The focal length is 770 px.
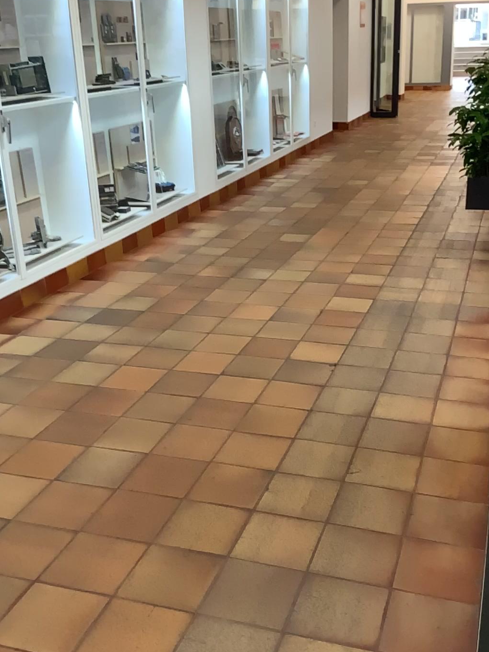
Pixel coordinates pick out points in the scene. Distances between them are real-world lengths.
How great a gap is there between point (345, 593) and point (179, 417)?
122 centimetres

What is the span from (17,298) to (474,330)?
103 inches

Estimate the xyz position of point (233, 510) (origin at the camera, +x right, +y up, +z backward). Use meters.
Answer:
(-0.04, -0.61, -2.55)

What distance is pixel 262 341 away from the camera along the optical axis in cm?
390

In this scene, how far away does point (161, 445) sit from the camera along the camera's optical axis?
9.68ft

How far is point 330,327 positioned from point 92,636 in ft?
7.60

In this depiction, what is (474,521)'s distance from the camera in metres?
2.43

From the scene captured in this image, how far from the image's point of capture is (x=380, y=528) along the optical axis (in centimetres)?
241

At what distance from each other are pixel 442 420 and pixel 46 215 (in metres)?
3.09

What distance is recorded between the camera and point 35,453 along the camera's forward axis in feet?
9.69

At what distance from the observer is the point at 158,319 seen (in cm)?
425

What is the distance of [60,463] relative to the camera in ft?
9.40

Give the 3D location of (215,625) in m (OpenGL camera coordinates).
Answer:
(-0.08, -0.80, -2.06)

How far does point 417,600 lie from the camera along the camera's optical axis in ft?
6.91

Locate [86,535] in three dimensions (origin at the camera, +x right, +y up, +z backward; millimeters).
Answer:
(-497, -659, -2445)

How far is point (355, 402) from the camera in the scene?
3.22 m
